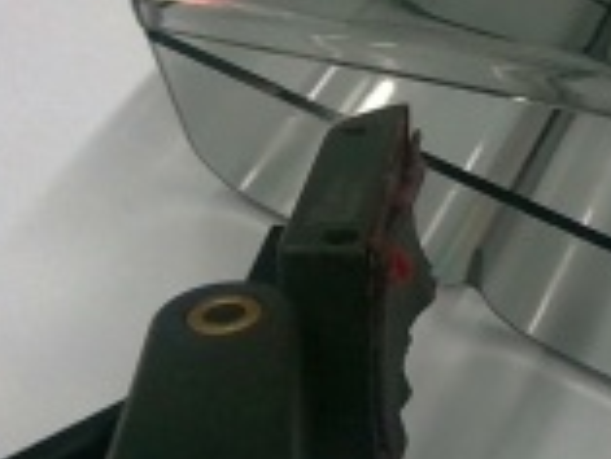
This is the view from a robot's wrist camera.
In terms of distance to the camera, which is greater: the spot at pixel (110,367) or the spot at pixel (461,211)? The spot at pixel (110,367).
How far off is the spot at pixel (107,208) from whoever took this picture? 6.9 inches.
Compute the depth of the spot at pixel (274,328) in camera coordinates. 2.9 inches.
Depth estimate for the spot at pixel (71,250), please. 6.7 inches.
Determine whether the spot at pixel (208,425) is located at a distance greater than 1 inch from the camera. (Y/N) Y.
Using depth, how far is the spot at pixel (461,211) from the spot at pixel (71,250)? 3.2 inches.
